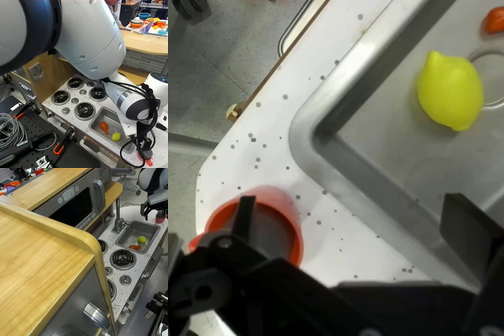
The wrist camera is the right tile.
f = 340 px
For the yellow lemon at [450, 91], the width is 4.5 cm.
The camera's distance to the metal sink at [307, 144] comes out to 21.4 cm.
